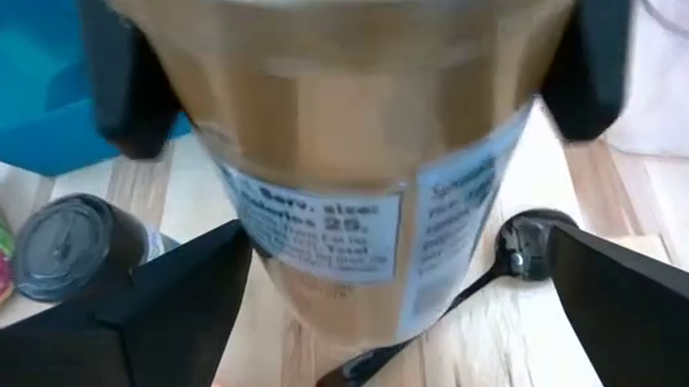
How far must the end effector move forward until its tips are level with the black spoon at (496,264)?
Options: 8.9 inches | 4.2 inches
4.2 inches
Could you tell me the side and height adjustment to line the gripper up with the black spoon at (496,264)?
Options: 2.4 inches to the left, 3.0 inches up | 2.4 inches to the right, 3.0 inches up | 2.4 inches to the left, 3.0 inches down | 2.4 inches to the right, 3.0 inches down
2.4 inches to the right, 3.0 inches down
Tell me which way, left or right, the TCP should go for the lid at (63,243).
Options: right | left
left
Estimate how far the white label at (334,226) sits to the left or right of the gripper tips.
0.6 inches to the left
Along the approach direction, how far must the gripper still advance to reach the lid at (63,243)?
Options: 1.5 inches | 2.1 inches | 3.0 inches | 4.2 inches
2.1 inches
